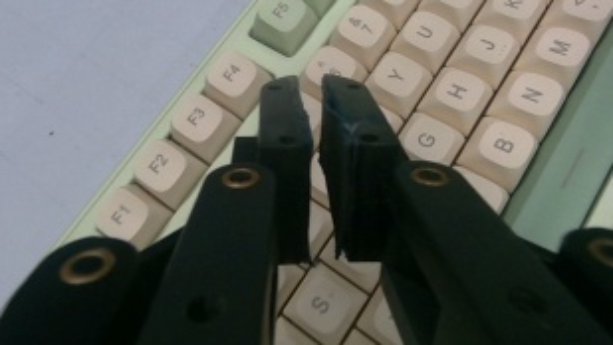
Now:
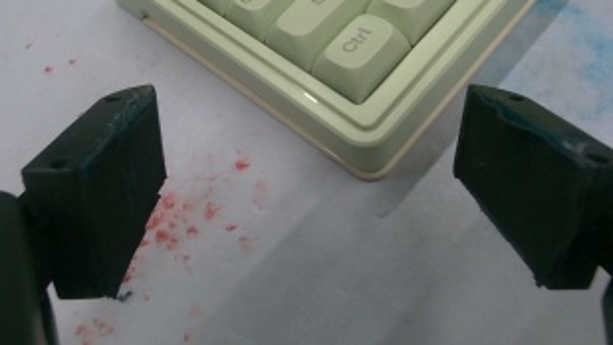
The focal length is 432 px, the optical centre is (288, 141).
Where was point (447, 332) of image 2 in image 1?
out of view
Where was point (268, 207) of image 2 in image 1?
out of view
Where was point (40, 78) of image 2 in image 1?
out of view
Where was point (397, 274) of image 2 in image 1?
out of view
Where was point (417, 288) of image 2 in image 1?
out of view
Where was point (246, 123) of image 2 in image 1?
out of view
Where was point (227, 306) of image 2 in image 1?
out of view
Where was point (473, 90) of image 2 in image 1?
on the gripper
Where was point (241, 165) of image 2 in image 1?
out of view
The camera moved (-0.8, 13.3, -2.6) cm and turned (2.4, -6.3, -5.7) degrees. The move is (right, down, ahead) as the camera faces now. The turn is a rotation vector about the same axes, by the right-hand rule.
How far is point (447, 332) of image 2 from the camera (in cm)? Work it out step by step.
In image 1: out of view, so can't triangulate
Estimated depth ≈ 10.4 cm
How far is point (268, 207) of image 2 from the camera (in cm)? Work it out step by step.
In image 1: out of view, so can't triangulate
Estimated depth ≈ 13.2 cm
